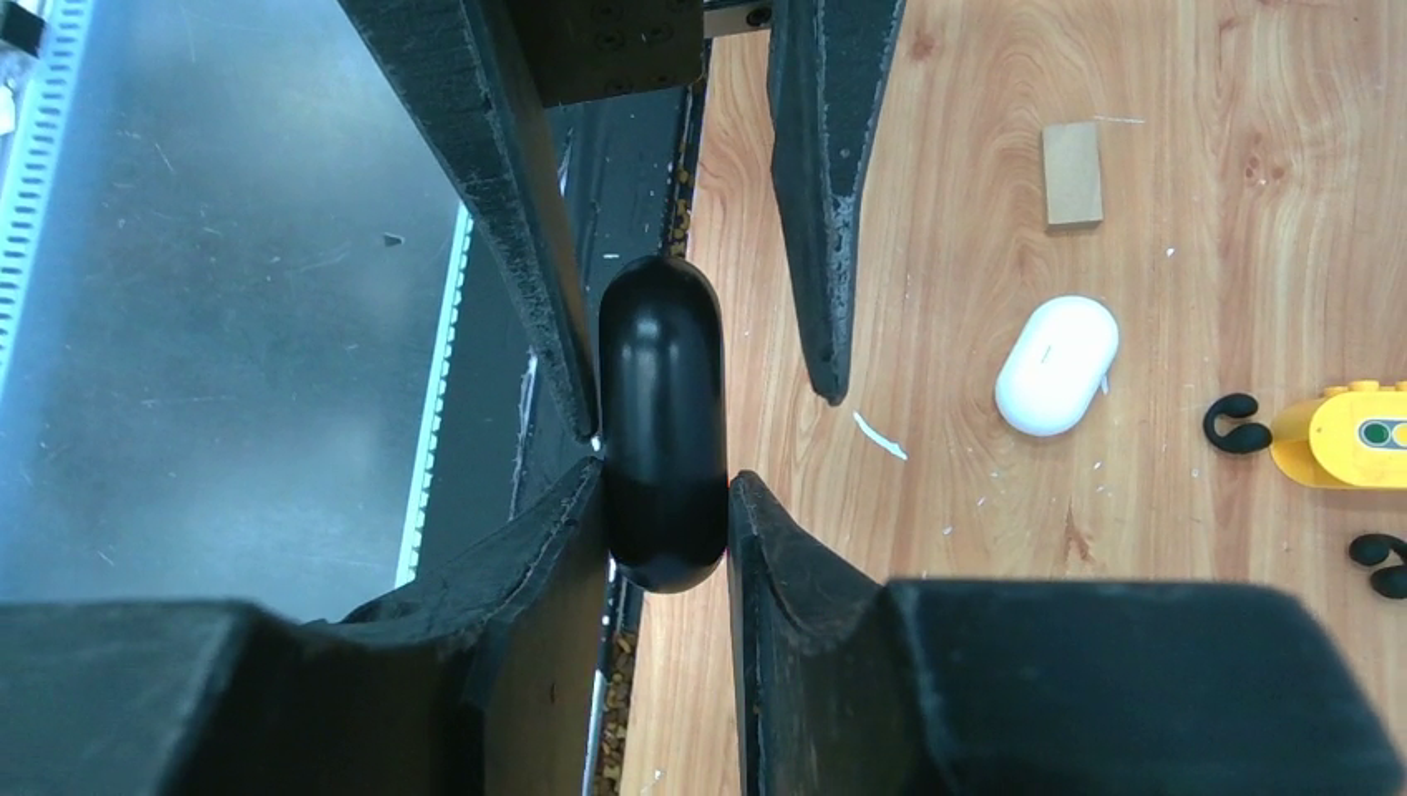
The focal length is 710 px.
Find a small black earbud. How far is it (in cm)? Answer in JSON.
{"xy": [1248, 438], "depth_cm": 30.5}
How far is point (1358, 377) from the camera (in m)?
0.309
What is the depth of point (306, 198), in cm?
45.2
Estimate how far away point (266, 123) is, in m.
0.468
